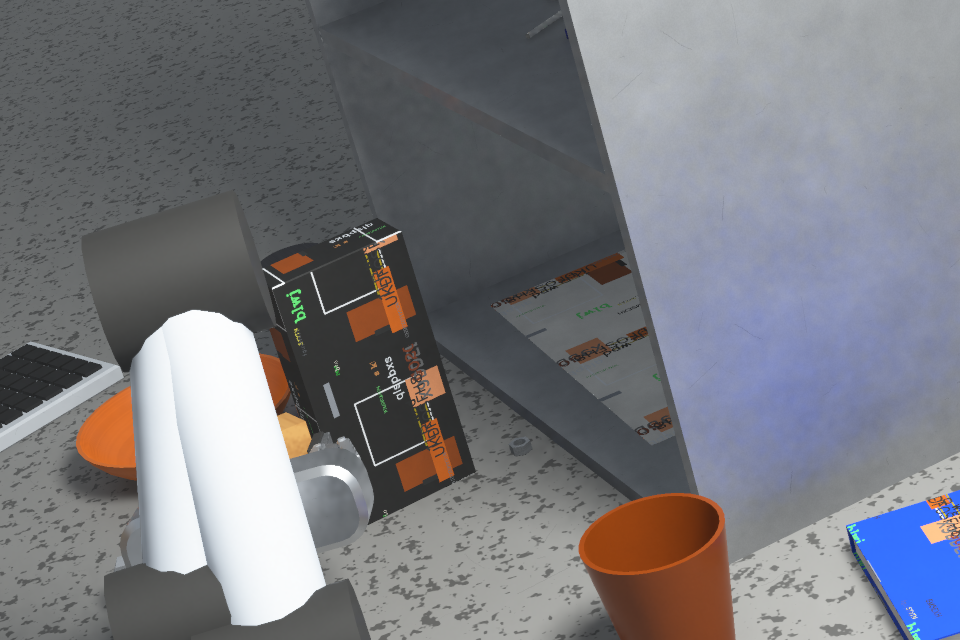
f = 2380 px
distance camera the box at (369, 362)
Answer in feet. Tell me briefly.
It's roughly 4.9 feet from the lens.
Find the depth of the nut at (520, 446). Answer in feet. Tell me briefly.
The depth is 5.1 feet.
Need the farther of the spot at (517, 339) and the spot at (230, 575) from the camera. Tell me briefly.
The spot at (517, 339) is the more distant one.
